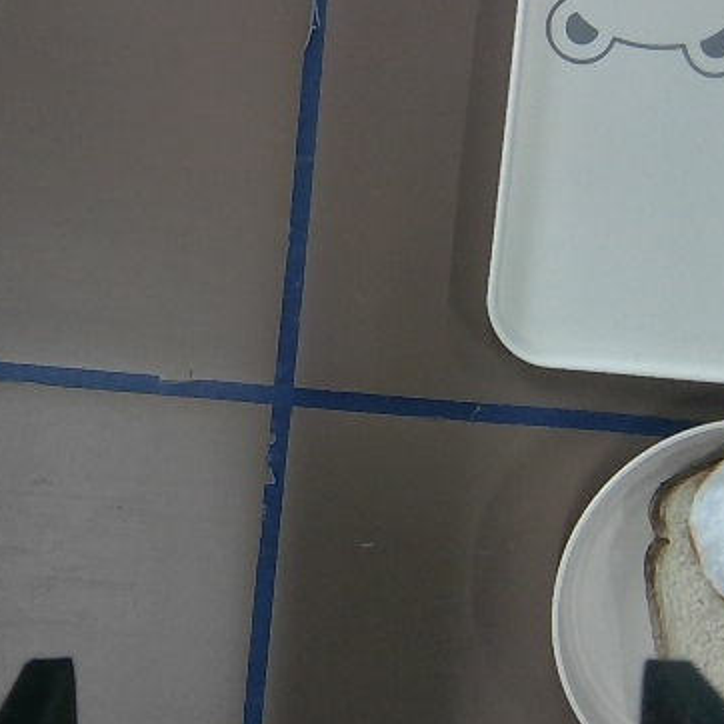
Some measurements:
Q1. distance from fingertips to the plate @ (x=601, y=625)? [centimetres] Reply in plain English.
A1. About 36.5 cm straight-line.

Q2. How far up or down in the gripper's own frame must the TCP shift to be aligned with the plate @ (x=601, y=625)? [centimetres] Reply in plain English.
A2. Move 12.1 cm down.

